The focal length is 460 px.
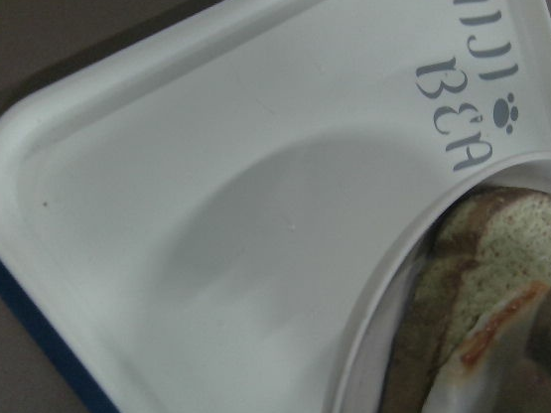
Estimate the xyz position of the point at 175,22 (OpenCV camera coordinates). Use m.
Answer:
(-0.036, -0.066, 0.168)

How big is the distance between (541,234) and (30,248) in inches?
6.77

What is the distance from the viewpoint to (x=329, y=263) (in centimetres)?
20.3

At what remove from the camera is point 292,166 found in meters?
0.191

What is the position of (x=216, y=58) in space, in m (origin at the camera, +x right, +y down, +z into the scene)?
(-0.022, -0.055, 0.173)

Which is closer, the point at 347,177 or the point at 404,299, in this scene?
the point at 404,299

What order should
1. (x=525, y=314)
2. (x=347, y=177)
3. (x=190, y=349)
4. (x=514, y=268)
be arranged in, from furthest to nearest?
(x=347, y=177), (x=190, y=349), (x=514, y=268), (x=525, y=314)

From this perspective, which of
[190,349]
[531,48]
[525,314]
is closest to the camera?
[525,314]

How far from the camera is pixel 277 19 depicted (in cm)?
18.2

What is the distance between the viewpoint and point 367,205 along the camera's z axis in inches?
8.22

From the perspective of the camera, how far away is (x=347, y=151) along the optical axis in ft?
0.662

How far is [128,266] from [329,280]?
0.086 metres

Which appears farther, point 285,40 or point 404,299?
point 285,40

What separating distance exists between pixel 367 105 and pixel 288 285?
0.086 m

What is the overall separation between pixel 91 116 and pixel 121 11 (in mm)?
38

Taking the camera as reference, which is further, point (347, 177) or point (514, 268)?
point (347, 177)

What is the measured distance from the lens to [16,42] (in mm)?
149

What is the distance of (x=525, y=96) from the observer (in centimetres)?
24.7

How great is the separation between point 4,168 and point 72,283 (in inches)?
1.69

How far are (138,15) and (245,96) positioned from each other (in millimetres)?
47

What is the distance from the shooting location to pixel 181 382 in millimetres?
179

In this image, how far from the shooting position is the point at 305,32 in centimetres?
18.8

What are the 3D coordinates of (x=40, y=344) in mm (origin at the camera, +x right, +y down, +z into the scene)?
(-81, 48, 160)
